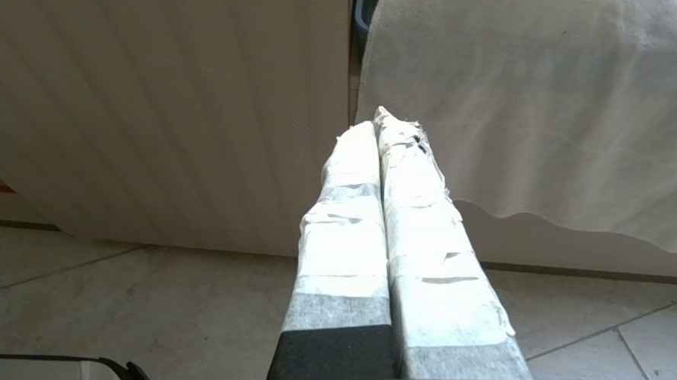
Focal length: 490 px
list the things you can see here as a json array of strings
["gripper fingers wrapped in whitish tape", "ridged beige panel", "hanging pale cloth", "tiled floor", "dark-edged object in the bottom left corner"]
Can you tell me whether point 226,220 or point 412,66 is closer to the camera? Answer in a sentence.
Weighing point 226,220 against point 412,66 for camera distance, the nearer is point 412,66.
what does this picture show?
a gripper with two fingers wrapped in whitish tape points toward a ridged beige panel and a hanging piece of pale cloth, above a tiled floor.
How far off is point 177,4 from whoever took this picture? Roughly is fine. Answer in a sentence.
From the viewpoint of this photo, point 177,4 is 289 millimeters away.
Which one is closer up, point 555,229 or point 568,301? Answer in a sentence.
Of point 555,229 and point 568,301, the camera is closer to point 555,229.
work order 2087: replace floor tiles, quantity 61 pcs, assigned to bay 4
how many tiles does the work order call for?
it calls for 61 pcs.
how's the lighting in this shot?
uneven, with bright fingers and dim surroundings
Which one is more distant from the lens: the fluted door at 114,51 or point 254,352? Answer in a sentence.
Ranking the fluted door at 114,51 and point 254,352 by depth, the farther comes out as point 254,352.
